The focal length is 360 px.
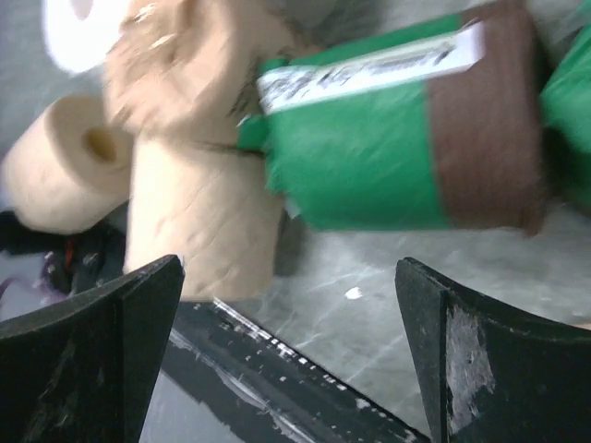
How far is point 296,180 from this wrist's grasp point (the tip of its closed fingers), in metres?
0.052

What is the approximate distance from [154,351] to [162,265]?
0.093 ft

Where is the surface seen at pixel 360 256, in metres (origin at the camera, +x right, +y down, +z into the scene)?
(0.045, 0.029, 0.285)

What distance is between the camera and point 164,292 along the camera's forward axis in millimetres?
128

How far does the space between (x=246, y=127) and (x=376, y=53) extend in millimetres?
79

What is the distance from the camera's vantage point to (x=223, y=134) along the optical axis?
217mm

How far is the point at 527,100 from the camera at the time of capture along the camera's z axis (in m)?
0.133

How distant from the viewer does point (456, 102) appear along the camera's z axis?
14.3 cm

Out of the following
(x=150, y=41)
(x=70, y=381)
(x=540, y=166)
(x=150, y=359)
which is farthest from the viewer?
(x=150, y=41)

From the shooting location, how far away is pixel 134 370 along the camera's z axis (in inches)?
4.09

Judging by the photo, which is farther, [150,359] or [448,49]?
[448,49]

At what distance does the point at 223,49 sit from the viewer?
0.186 metres

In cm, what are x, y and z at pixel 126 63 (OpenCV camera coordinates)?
(-11.1, -9.9, 22.8)

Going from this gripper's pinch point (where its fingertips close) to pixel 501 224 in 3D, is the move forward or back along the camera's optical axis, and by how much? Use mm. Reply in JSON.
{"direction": "forward", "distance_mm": 20}

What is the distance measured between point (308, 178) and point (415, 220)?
0.056 m

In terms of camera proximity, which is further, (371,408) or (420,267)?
(371,408)

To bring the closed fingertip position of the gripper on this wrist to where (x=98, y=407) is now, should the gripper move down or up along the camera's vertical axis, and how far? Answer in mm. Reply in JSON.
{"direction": "down", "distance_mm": 28}

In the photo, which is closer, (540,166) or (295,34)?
(540,166)

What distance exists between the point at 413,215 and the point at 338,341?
164mm

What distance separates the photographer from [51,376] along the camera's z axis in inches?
2.69

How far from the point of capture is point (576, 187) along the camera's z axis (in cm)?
15.8

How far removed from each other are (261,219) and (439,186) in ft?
0.469

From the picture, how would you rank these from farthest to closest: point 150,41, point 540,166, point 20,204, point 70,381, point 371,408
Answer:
point 20,204 → point 371,408 → point 150,41 → point 540,166 → point 70,381

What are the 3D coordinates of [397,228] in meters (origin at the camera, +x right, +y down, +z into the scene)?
(0.050, 0.005, 0.191)

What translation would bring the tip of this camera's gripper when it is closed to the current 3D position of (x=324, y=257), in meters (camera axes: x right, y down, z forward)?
(0.021, 0.015, 0.151)

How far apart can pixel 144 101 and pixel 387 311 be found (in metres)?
0.221

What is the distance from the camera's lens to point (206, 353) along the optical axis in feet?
1.220
